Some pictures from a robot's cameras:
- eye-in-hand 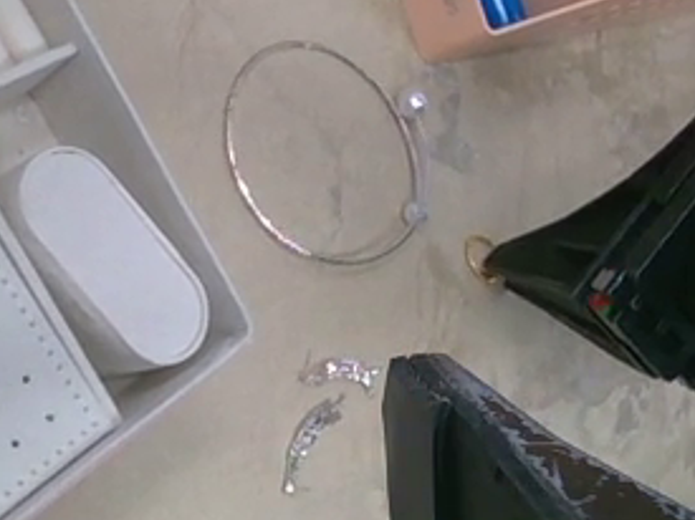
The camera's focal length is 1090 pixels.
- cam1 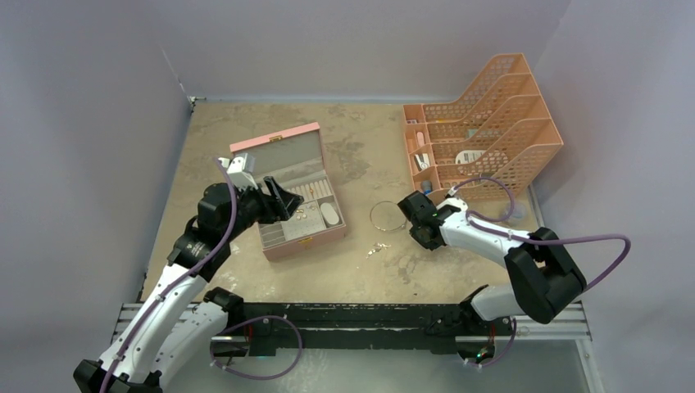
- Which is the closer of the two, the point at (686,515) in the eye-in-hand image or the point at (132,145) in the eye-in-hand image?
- Pretty sure it's the point at (686,515) in the eye-in-hand image.
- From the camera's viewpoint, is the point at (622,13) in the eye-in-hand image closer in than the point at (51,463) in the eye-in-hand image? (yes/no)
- no
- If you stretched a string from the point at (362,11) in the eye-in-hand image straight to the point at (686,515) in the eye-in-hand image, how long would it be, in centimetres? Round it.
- Around 44 cm, point to point.
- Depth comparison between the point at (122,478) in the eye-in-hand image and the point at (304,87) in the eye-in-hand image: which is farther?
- Probably the point at (304,87) in the eye-in-hand image.
